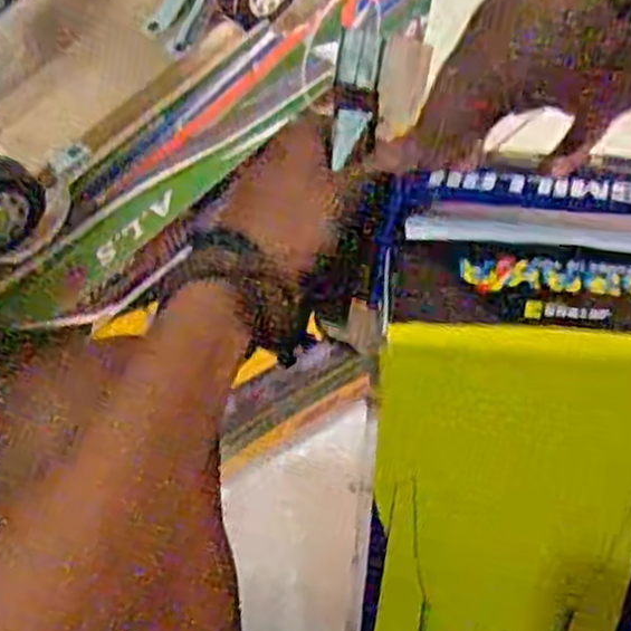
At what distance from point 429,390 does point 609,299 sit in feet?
0.26

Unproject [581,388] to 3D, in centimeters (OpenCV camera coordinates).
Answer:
(10.9, 3.1, 35.3)

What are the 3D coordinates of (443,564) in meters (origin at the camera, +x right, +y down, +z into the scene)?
(0.062, 0.119, 0.396)

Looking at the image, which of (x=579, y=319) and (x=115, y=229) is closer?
(x=579, y=319)

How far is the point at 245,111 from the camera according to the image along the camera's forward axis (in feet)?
1.94

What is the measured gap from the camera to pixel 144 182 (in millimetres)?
566

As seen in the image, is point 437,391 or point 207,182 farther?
point 207,182

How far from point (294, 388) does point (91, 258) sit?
19.7 cm

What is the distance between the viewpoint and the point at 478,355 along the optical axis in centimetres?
35.0

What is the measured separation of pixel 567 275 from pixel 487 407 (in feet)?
0.21

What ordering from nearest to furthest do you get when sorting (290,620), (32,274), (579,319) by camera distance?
(579,319), (32,274), (290,620)

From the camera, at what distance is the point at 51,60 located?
58.1 centimetres

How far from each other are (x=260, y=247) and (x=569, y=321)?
329mm

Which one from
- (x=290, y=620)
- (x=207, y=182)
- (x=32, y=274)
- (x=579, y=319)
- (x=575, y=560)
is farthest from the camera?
(x=290, y=620)

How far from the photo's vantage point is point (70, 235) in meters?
0.54

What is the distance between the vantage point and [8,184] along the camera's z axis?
0.50m

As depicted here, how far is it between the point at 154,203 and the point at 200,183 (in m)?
0.04

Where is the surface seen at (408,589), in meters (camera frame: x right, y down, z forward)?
(0.046, 0.133, 0.401)

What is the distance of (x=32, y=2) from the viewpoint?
570 millimetres

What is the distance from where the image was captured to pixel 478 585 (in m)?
0.40

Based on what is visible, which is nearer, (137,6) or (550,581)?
(550,581)

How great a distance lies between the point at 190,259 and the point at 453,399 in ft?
1.01

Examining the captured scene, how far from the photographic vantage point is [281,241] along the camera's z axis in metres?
0.65
